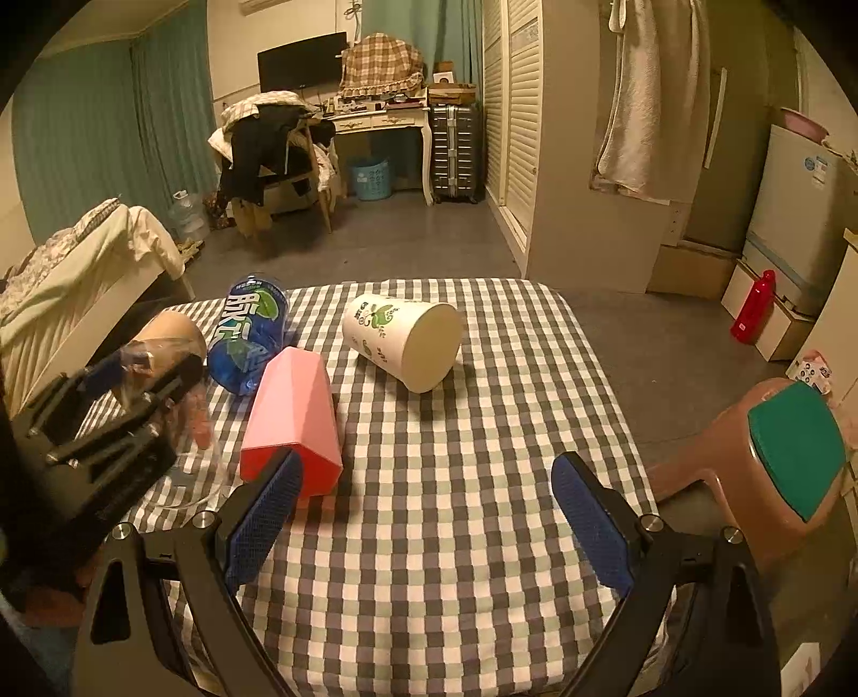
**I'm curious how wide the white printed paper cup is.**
6.0 cm

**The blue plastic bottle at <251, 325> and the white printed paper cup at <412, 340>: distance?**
13.3 cm

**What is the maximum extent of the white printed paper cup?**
9.9 cm

